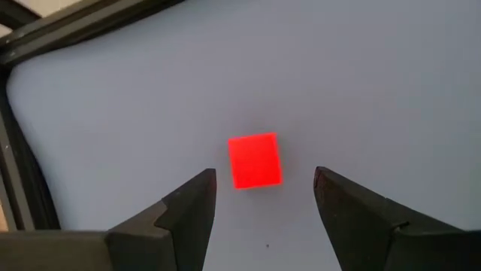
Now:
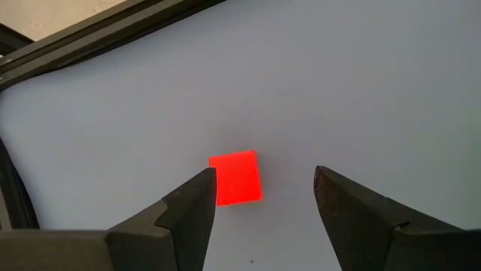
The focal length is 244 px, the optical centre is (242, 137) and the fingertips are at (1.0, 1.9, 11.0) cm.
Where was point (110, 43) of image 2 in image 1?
[117, 21]
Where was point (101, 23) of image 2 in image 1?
[108, 0]
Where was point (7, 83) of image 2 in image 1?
[18, 60]
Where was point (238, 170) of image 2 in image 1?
[258, 153]
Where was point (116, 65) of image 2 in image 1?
[124, 45]
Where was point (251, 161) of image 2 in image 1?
[270, 144]
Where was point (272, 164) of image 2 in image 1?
[292, 148]
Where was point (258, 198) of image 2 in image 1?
[278, 182]
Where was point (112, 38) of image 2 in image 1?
[118, 17]
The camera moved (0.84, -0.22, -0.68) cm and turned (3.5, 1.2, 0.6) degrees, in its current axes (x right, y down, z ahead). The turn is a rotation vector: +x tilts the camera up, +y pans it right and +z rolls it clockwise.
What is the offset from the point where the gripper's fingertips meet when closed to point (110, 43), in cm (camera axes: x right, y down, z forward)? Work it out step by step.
Match in image 1: (117, 21)
Lens distortion: small
With the camera's turn undone = (117, 21) rotated by (-3.5, -1.2, -0.6) degrees = (113, 39)
Shift in y = 39 − 43 = -4 px, too small to triangulate
Estimated depth ≈ 18.0 cm
Right of the camera ≈ -9.9 cm
Down from the camera ≈ -7.0 cm
Offset = (right, down, depth) − fingertips = (-9.9, -7.0, 18.0) − (1.0, 1.9, 11.0) = (-10.9, -8.9, 7.0) cm
Between the fingers? no
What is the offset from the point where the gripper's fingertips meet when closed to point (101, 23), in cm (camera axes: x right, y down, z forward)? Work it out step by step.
Match in image 1: (108, 0)
Lens distortion: small
With the camera's turn undone = (108, 0) rotated by (-3.5, -1.2, -0.6) degrees = (104, 19)
Shift in y = 19 − 23 = -4 px, too small to triangulate
Estimated depth ≈ 17.7 cm
Right of the camera = (x − centre x) × depth ÷ focal length = (101 − 242) × 17.7 ÷ 244 = -10.2 cm
Down from the camera = (y − centre y) × depth ÷ focal length = (23 − 137) × 17.7 ÷ 244 = -8.3 cm
Offset = (right, down, depth) − fingertips = (-10.2, -8.3, 17.7) − (1.0, 1.9, 11.0) = (-11.2, -10.2, 6.7) cm
Between the fingers? no
